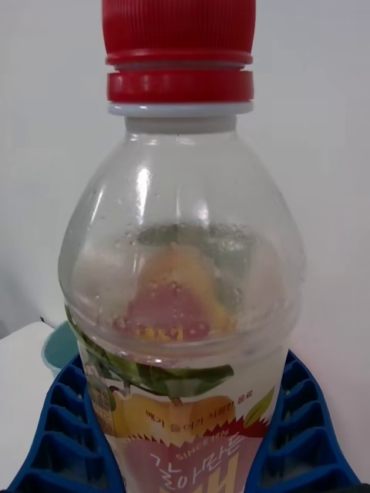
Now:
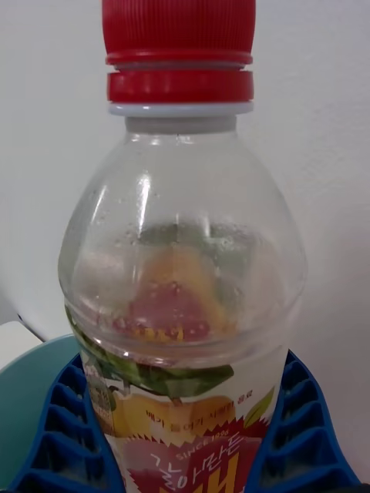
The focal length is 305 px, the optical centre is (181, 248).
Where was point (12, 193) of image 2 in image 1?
[61, 203]
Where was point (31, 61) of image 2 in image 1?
[94, 115]
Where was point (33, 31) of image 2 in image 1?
[99, 99]
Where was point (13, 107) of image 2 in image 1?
[74, 142]
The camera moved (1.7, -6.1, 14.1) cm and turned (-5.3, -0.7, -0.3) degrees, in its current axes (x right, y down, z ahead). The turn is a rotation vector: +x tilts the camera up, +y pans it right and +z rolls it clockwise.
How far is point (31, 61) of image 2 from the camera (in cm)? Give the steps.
Match in image 1: (94, 115)
Lens distortion: too large to triangulate
Depth by eye: about 26.7 cm
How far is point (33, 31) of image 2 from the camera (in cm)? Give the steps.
Match in image 1: (99, 99)
Lens distortion: too large to triangulate
Depth by eye: about 24.8 cm
